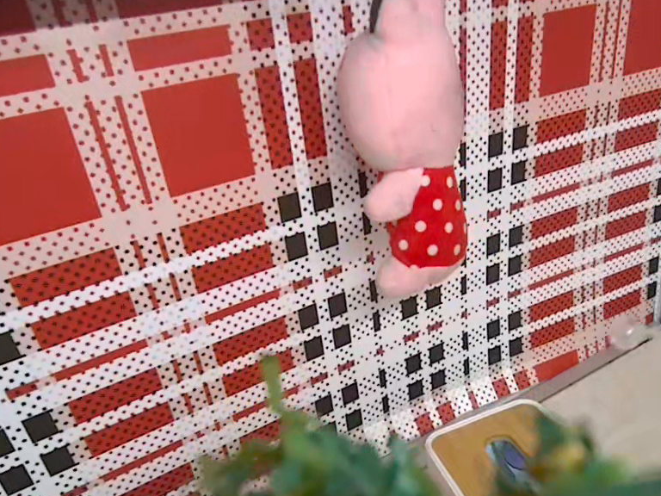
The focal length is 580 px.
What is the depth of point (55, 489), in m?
0.470
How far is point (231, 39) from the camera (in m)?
0.404
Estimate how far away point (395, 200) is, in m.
0.410
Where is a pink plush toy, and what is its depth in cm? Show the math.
Location: (400, 71)
Edges: (355, 148), (462, 126)
Span in the image = √((462 - 355)² + (148 - 126)²) = 109 px
Actual span ≈ 7.8 cm
Depth = focal length · actual span / span in the image = 580 · 7.8 / 109 = 41.5 cm
